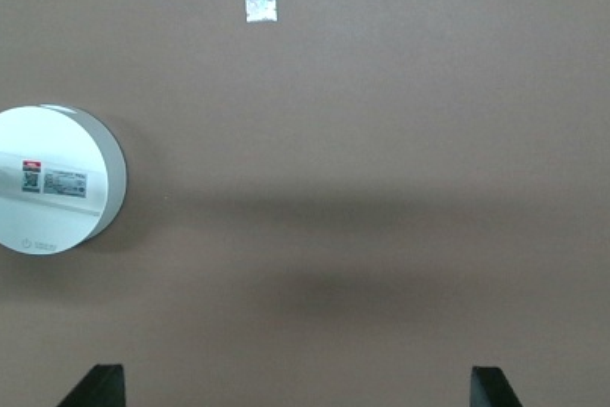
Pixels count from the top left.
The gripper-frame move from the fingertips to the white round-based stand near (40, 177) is 22.1 centimeters to the left, 2.1 centimeters up and 29.3 centimeters forward.
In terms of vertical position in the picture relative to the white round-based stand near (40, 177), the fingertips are further down.
